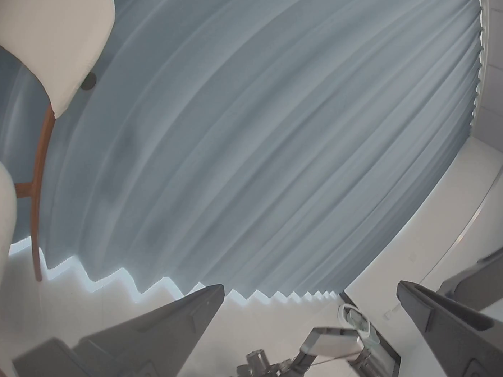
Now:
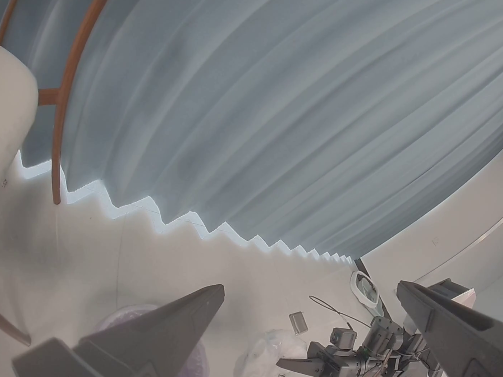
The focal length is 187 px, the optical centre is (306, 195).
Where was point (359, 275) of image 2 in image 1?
[346, 308]
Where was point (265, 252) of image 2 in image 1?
[243, 306]
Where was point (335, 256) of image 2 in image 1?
[317, 294]
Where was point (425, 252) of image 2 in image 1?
[405, 271]
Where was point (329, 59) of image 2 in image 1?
[263, 129]
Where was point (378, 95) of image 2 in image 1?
[317, 148]
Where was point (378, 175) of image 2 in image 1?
[336, 213]
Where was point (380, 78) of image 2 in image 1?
[317, 131]
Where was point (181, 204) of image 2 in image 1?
[154, 272]
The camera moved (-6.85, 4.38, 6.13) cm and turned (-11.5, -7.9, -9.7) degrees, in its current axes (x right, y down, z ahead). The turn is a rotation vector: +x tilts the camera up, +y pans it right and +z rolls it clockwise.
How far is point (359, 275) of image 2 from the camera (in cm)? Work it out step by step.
Same point in image 1: (346, 308)
Lens distortion: too large to triangulate
Depth by eye ≈ 192.1 cm
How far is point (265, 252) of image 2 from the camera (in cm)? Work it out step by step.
Same point in image 1: (243, 306)
Lens distortion: too large to triangulate
Depth by eye ≈ 107.7 cm
